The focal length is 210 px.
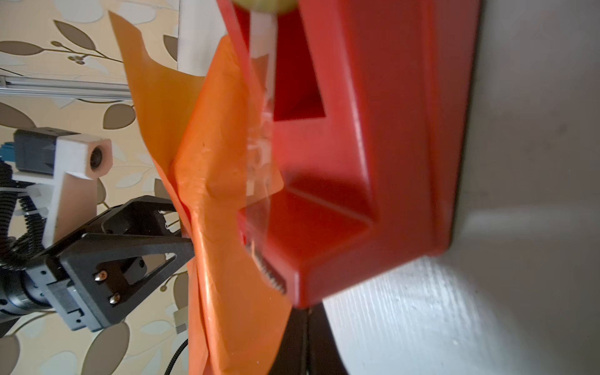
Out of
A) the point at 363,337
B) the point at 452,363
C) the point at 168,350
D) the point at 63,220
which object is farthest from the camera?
the point at 168,350

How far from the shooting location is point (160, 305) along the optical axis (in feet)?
2.05

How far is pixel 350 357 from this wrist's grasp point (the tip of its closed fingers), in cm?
8.5

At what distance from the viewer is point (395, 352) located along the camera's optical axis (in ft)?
0.37

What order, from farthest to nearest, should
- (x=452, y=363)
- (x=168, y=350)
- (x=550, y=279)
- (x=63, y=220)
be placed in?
(x=168, y=350) > (x=63, y=220) > (x=452, y=363) > (x=550, y=279)

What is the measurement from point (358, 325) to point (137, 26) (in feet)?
2.30

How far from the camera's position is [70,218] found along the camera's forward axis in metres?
0.18

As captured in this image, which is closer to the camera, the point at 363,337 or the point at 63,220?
the point at 363,337

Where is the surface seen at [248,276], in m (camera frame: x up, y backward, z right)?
(-0.061, -0.144, -0.040)

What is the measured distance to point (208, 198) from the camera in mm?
120

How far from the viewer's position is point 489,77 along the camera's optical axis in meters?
0.07

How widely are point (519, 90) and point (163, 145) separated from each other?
15.6cm

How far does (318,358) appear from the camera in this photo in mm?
62

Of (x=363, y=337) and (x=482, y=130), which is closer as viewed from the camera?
(x=482, y=130)

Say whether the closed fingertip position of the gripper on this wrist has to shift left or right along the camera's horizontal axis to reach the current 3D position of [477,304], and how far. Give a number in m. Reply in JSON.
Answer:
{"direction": "right", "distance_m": 0.064}

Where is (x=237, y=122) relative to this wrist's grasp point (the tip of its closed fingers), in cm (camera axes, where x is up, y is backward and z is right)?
(8.2, -2.4, -3.8)

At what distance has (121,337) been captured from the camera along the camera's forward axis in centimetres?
56.7

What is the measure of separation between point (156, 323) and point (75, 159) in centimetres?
65.7

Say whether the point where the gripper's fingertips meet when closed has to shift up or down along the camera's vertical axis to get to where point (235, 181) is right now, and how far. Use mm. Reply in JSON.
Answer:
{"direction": "up", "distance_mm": 51}

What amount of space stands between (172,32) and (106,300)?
59.6cm

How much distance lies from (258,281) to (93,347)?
0.72m

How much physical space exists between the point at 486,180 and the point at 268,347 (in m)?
0.17

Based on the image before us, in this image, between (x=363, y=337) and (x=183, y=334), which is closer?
(x=363, y=337)

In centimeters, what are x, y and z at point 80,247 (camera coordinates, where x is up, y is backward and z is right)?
(-4.7, -16.2, -17.5)

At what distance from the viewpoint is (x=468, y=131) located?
71mm

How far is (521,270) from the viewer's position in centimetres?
6.6

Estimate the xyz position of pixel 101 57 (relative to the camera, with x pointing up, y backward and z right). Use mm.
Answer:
(304, -544, -533)
